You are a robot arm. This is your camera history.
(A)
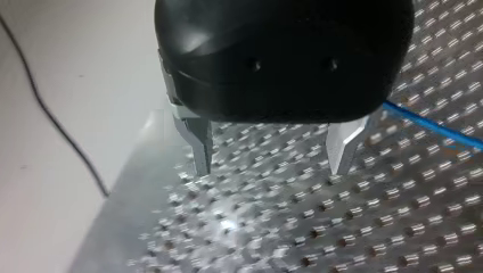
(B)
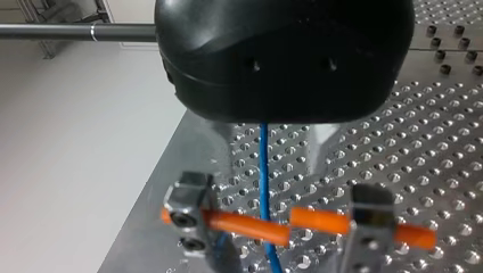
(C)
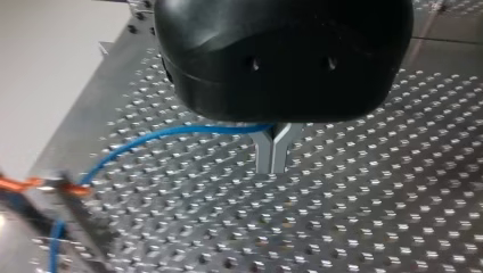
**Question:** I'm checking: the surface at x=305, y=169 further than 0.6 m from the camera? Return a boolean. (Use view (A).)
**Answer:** False

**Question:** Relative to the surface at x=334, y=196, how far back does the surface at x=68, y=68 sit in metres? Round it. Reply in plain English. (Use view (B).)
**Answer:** Approximately 1.59 m.

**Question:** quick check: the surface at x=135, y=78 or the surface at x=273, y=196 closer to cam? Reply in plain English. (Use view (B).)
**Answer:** The surface at x=273, y=196 is nearer the lens.

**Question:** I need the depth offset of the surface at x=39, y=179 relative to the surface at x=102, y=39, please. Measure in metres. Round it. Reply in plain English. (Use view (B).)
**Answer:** It's 0.71 m farther away.

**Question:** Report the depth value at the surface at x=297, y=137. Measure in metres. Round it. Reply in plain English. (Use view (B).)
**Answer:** Approximately 0.31 m.

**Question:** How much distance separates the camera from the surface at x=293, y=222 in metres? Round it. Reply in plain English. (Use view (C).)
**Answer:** 0.28 m from the camera.

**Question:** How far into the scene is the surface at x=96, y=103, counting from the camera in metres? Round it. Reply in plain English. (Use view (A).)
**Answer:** Approximately 0.36 m.

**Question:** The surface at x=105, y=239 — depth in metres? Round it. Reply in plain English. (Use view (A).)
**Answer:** It's 0.28 m away.

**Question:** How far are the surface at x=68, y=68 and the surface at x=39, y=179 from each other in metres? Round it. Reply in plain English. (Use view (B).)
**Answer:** ~0.78 m

